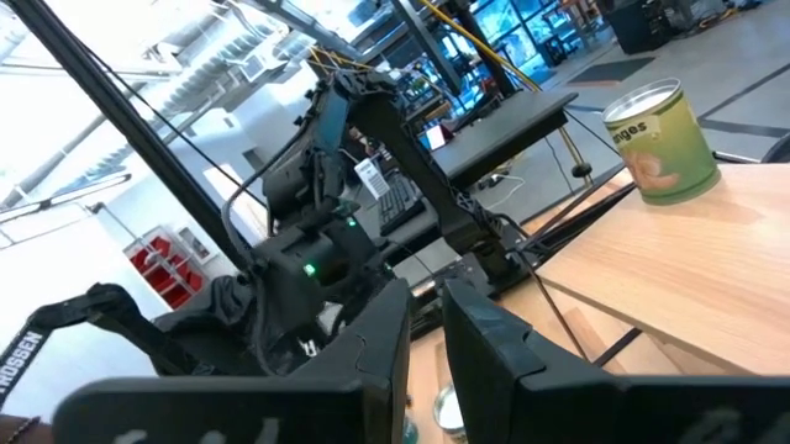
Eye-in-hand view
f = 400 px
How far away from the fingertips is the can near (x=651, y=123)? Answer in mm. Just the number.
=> 349
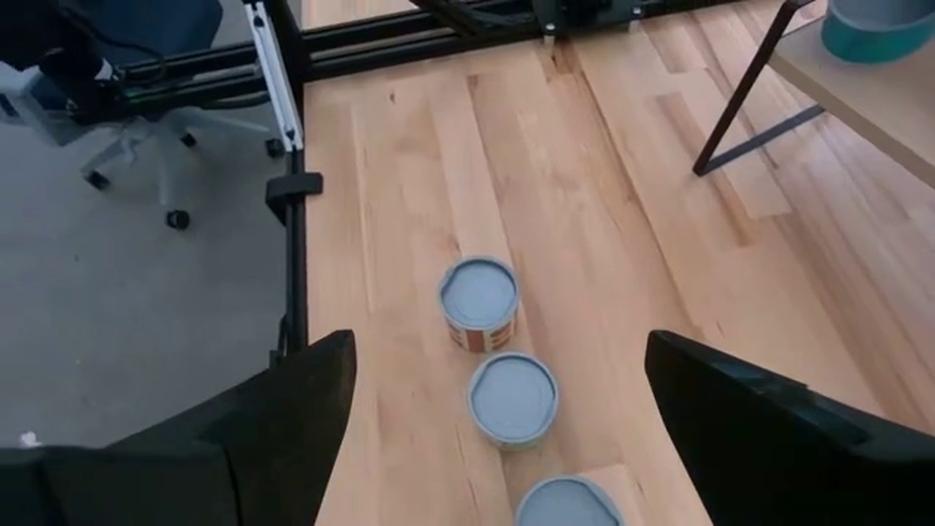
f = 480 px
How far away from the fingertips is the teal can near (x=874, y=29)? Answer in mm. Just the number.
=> 369
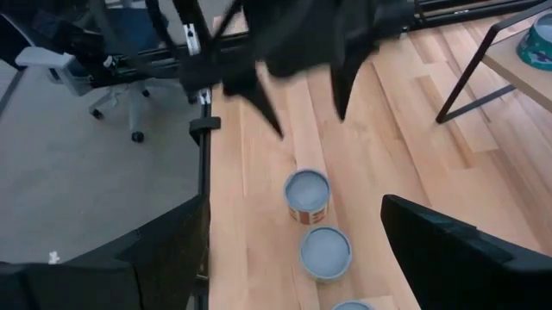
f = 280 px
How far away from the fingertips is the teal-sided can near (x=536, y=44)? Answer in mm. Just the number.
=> 384
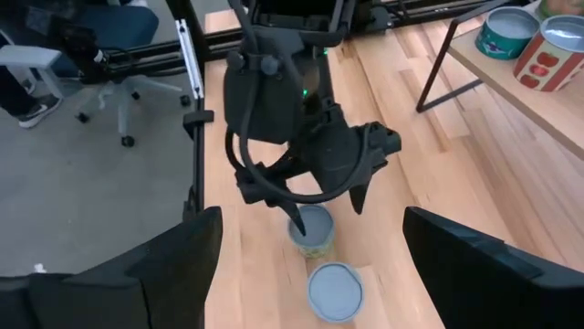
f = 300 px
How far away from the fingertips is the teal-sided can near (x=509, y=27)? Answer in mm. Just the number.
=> 433
